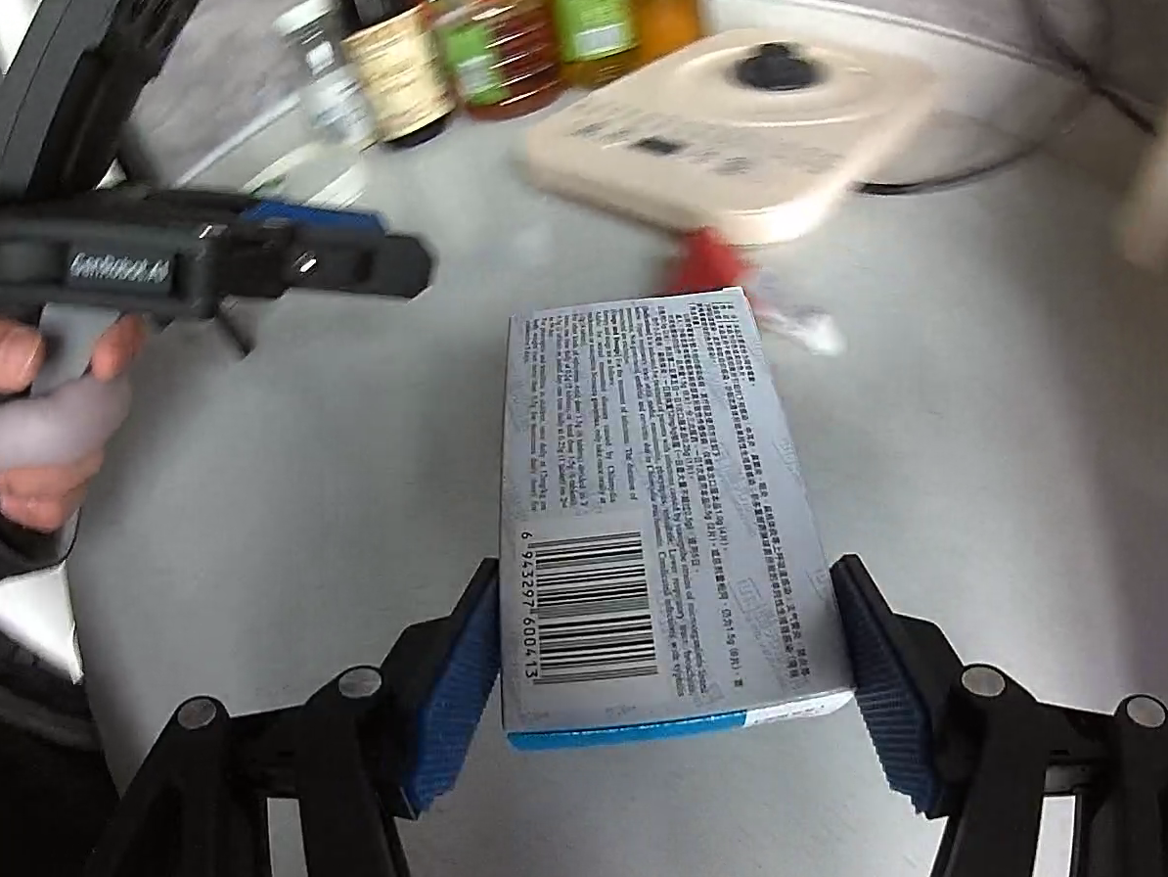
toward the red wrapper, the camera-relative depth direction for the flat white-and-blue cardboard box seen at (657, 502): farther
The way the red wrapper must go, vertically in the frame, to land at the flat white-and-blue cardboard box seen at (657, 502) is down.
